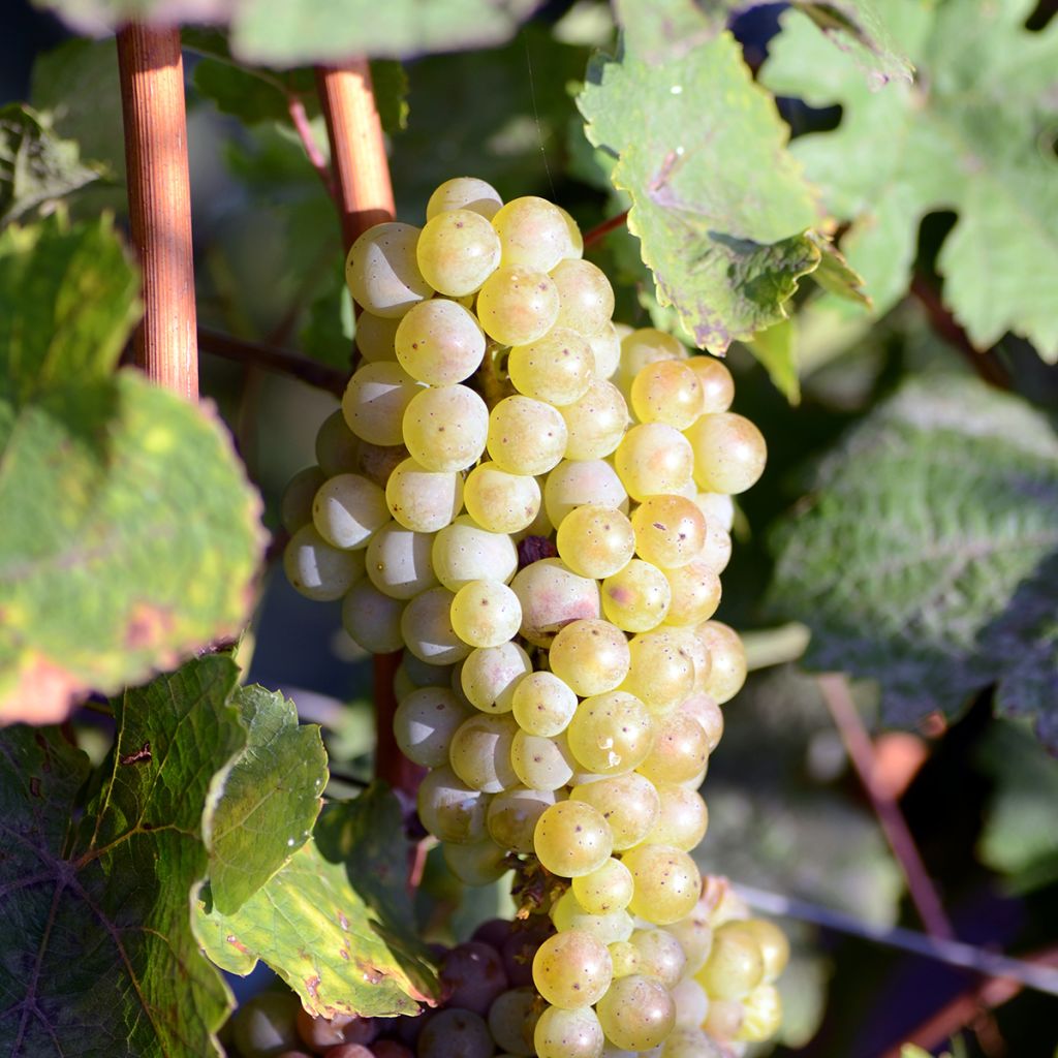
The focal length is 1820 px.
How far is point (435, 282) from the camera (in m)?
0.300
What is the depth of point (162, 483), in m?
0.240
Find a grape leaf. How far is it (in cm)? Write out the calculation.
Position in the image: (335, 919)
Edges: (239, 973), (406, 846)
Size in the image = sqrt((406 - 239)^2 + (973 - 846)^2) = 210 px
Real size: about 3.6 cm
Distance = focal length * real size / size in the image = 1820 * 3.6 / 210 = 31.2 cm
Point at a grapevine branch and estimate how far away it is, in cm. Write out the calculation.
Position in the image: (159, 204)
Edges: (143, 26), (175, 391)
Size in the image = sqrt((175 - 143)^2 + (391 - 26)^2) = 366 px
Real size: about 5.9 cm
Distance = focal length * real size / size in the image = 1820 * 5.9 / 366 = 29.3 cm
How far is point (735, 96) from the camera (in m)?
0.356
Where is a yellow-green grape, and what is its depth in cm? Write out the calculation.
Position in the image: (386, 270)
Edges: (383, 224), (390, 317)
Size in the image = sqrt((390 - 383)^2 + (317 - 224)^2) = 93 px
Real size: about 1.6 cm
Distance = focal length * real size / size in the image = 1820 * 1.6 / 93 = 31.3 cm
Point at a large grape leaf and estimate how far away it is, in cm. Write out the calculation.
Position in the image: (705, 181)
Edges: (628, 6), (765, 327)
Size in the image = sqrt((765 - 628)^2 + (327 - 6)^2) = 349 px
Real size: about 6.6 cm
Distance = focal length * real size / size in the image = 1820 * 6.6 / 349 = 34.4 cm
